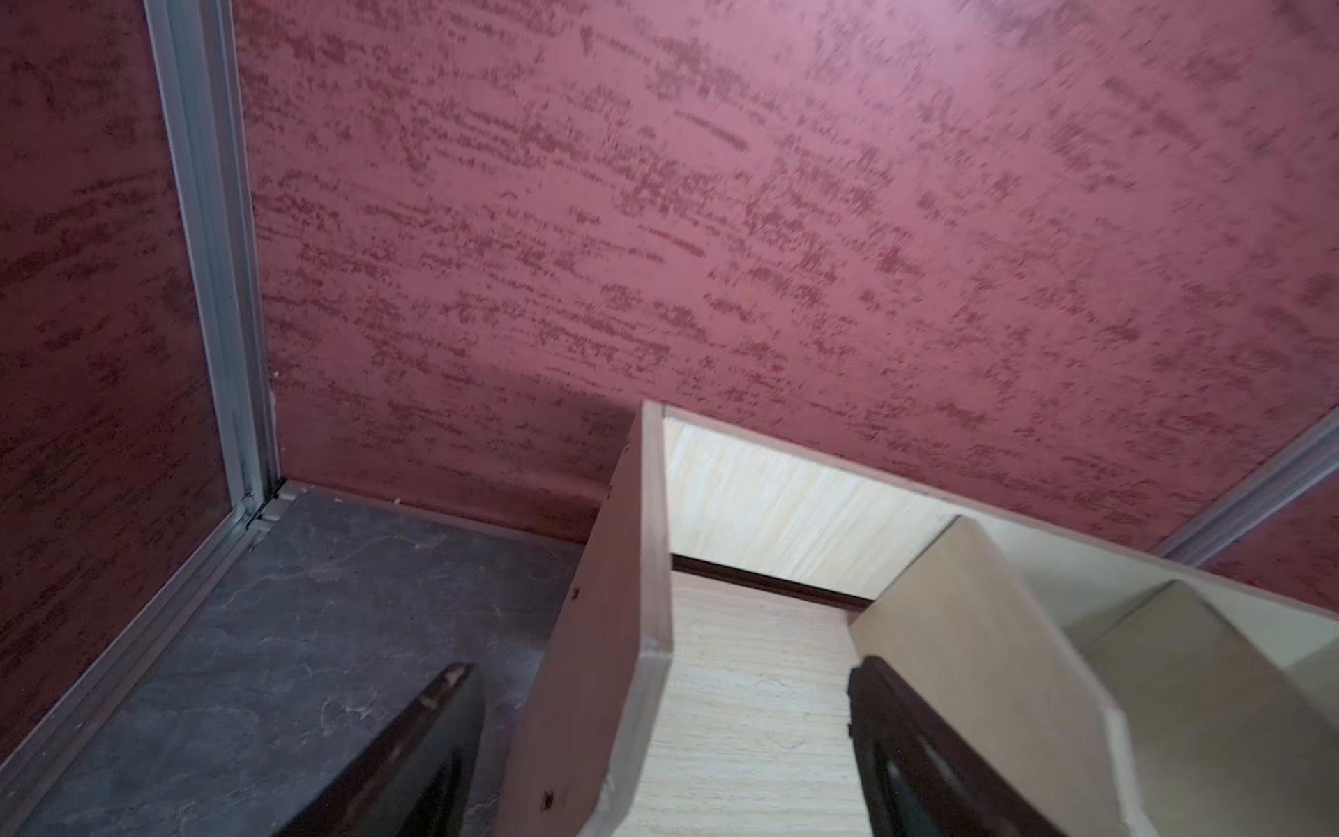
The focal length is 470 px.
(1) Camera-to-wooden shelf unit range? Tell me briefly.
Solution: Depth: 9.7 inches.
